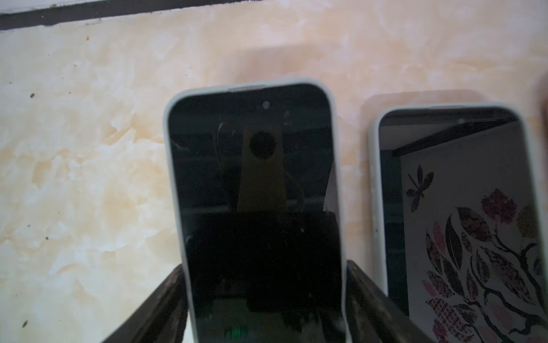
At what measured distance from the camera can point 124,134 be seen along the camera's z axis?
0.452 feet

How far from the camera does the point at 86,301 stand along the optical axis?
0.125 metres

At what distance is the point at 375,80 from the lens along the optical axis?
4.77 inches

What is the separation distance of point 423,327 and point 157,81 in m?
0.211

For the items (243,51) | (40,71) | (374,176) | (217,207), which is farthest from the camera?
(40,71)

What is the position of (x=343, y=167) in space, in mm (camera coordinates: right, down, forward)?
(47, 2, 117)

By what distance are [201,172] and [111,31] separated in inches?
6.12

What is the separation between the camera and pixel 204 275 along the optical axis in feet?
0.270

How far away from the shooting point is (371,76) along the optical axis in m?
0.122

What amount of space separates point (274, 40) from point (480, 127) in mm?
128

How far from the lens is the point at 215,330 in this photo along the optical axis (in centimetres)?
8.4

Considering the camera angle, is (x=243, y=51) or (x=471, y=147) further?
(x=243, y=51)

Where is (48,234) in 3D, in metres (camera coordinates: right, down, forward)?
(-0.152, 0.047, 0.135)

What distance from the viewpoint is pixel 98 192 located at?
0.134 metres

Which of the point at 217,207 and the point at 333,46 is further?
the point at 333,46

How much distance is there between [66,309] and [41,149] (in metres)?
0.108

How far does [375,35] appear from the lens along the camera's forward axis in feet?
0.411
